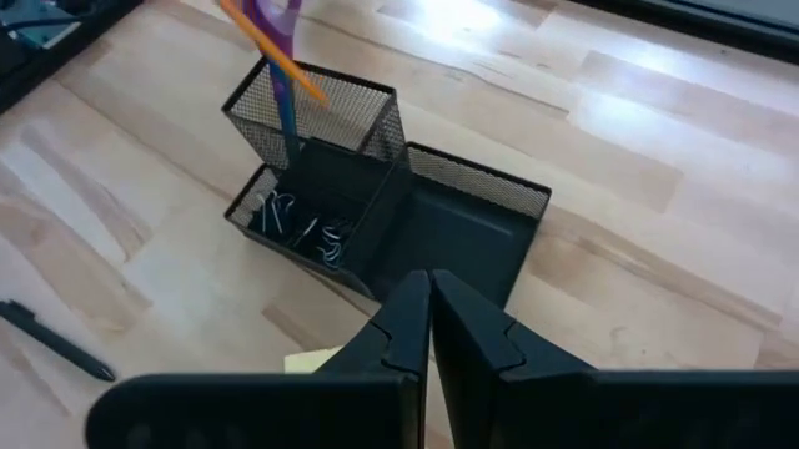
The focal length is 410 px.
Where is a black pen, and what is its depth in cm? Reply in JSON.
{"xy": [65, 348], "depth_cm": 30.5}
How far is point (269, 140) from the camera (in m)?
0.293
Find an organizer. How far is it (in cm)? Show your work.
Pixel: (433, 212)
Opposite edges: (233, 123), (524, 260)
Apparent size = sqrt((524 - 233)^2 + (260 - 123)^2) = 322 px
Real size ≈ 22.4 cm
Distance from the camera = focal length * real size / apparent size = 410 * 22.4 / 322 = 28.5 cm
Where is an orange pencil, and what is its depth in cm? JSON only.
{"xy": [290, 67], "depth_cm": 25.7}
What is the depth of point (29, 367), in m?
0.305
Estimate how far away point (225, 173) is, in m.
0.362
